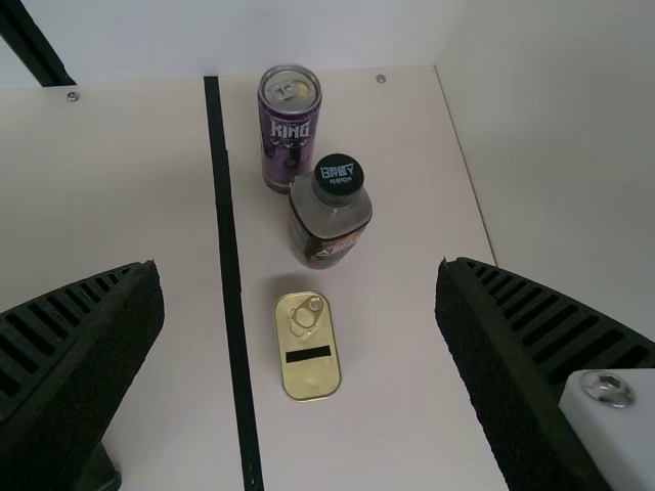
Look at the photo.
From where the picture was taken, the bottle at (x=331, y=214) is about 0.331m away.
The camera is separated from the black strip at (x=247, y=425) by 0.395m.
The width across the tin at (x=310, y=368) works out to 0.054m.
